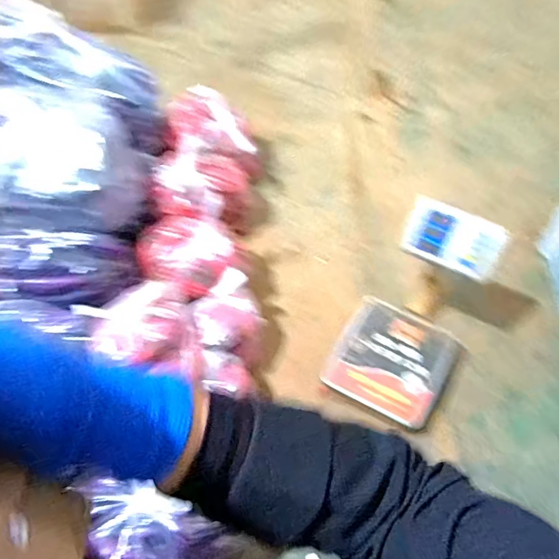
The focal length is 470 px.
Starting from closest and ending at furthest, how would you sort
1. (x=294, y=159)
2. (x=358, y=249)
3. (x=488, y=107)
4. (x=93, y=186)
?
1. (x=93, y=186)
2. (x=358, y=249)
3. (x=294, y=159)
4. (x=488, y=107)

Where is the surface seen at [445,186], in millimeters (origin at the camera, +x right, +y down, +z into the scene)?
(604, -325, 1792)

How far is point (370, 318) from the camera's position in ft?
4.50

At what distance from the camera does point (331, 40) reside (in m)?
2.15

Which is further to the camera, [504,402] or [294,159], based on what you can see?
[294,159]

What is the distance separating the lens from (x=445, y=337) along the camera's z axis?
135.1cm

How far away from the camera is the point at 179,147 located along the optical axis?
5.112 feet

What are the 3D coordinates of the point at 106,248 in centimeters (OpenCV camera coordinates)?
(-49.1, -7.8, 137.3)

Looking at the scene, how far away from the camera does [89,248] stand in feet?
4.48

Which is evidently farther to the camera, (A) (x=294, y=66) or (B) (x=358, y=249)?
(A) (x=294, y=66)

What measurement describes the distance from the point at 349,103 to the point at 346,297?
2.882 feet

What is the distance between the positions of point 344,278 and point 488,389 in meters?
0.54

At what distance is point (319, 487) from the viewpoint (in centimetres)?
23.3

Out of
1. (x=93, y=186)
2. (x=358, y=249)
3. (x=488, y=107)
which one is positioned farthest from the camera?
(x=488, y=107)

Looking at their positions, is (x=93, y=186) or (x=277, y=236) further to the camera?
(x=277, y=236)

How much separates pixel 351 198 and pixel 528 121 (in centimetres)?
77.5

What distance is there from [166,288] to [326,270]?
53.9 centimetres

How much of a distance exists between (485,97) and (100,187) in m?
1.72

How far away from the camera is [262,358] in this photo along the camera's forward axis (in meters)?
1.34

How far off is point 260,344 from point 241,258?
0.26m

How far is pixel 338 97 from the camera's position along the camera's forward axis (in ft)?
6.52

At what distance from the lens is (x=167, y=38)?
2302 mm

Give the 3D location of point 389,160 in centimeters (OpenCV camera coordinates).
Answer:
(41.6, -43.0, 186.7)
